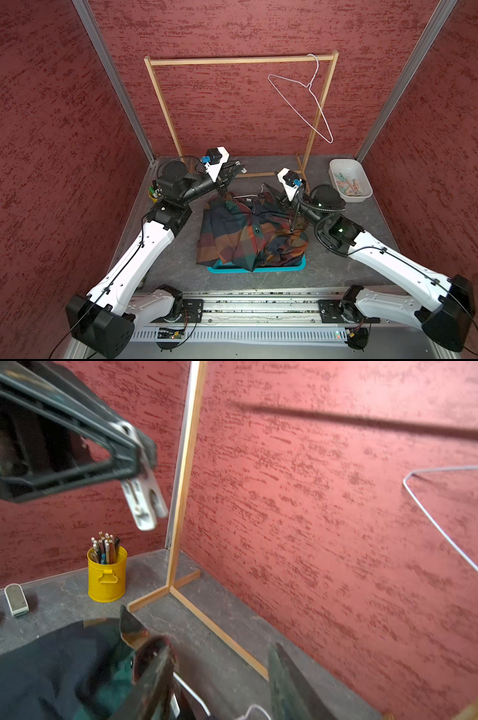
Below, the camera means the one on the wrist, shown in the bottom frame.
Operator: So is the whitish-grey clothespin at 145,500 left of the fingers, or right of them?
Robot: left
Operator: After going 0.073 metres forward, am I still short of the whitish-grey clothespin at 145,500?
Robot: no
